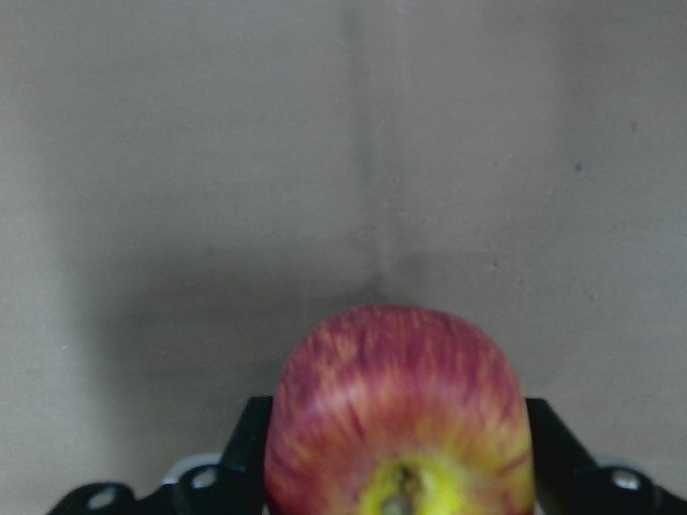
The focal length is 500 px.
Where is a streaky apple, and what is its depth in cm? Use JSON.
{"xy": [399, 418], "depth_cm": 10.5}
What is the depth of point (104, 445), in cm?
16.7
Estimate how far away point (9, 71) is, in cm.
14.5
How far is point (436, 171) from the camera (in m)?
0.146
